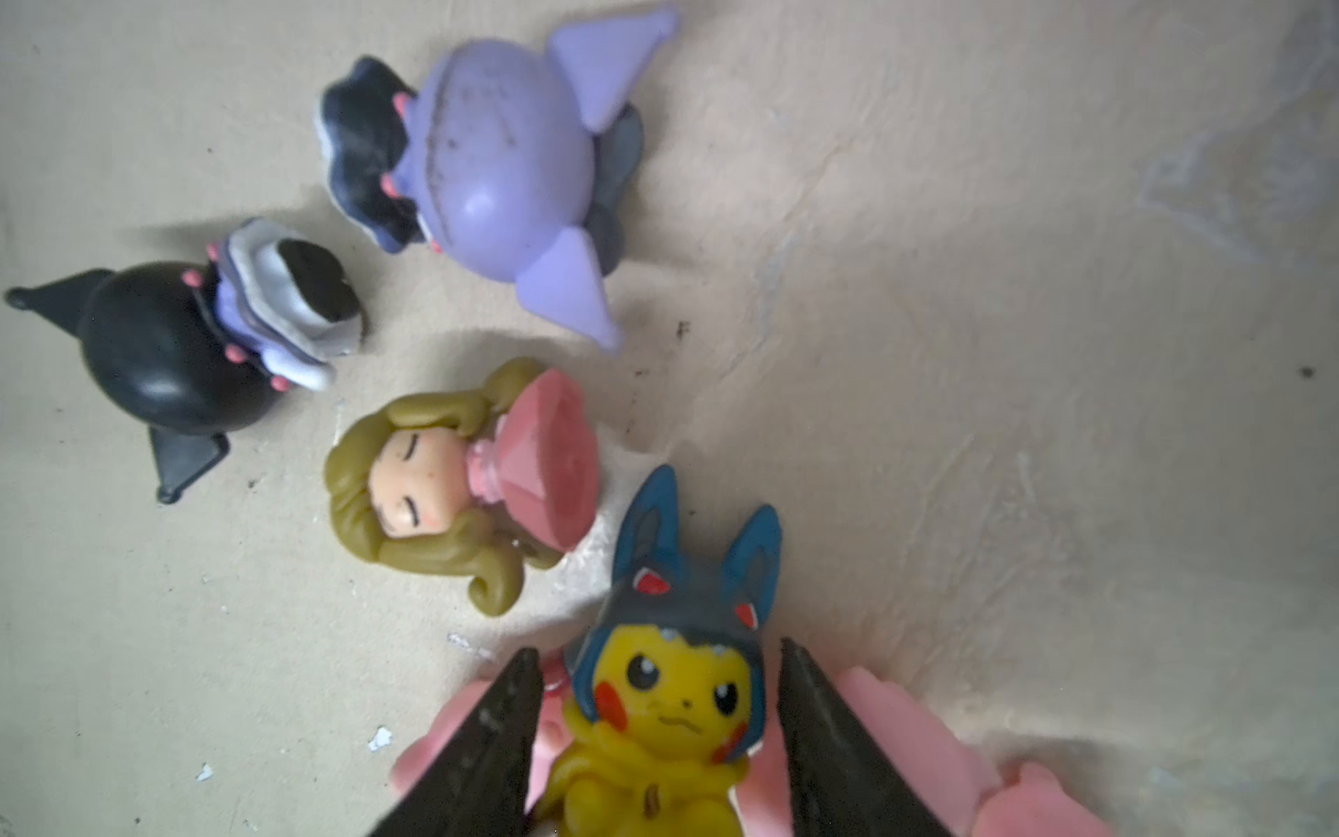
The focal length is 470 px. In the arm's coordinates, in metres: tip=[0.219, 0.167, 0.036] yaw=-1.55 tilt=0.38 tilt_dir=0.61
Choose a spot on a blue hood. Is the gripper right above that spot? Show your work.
Blue hood: at (676, 598)
Where the gripper would land: (657, 681)
Gap right in the image: about 0.004 m
Gap up in the image: about 0.019 m
Image right, in the arm's axes = (cos(yaw), sin(yaw)) = (cos(-1.55), sin(-1.55)) = (0.021, -1.000)
Image up, in the arm's axes = (-sin(yaw), cos(yaw)) = (1.000, 0.021)
Move = gap right * image right + gap up * image up = 0.004 * (0.021, -1.000) + 0.019 * (1.000, 0.021) = (0.019, -0.004) m
New position = tip + move = (0.219, 0.167) + (0.019, -0.004) = (0.238, 0.163) m
Length of the move = sqrt(0.019^2 + (-0.004)^2) = 0.019 m
Lined up (within 0.02 m)? 0.019 < 0.02, so yes
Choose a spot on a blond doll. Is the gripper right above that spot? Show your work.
Blond doll: at (434, 479)
Where the gripper would land: (657, 681)
Gap right in the image: about -0.040 m
Gap up in the image: about 0.040 m
Image right, in the arm's axes = (cos(yaw), sin(yaw)) = (cos(-1.55), sin(-1.55)) = (0.021, -1.000)
Image up, in the arm's axes = (-sin(yaw), cos(yaw)) = (1.000, 0.021)
Move = gap right * image right + gap up * image up = -0.040 * (0.021, -1.000) + 0.040 * (1.000, 0.021) = (0.039, 0.041) m
New position = tip + move = (0.219, 0.167) + (0.039, 0.041) = (0.258, 0.208) m
Length of the move = sqrt(0.039^2 + 0.041^2) = 0.057 m
Lined up (within 0.02 m)? 0.057 >= 0.02, so no
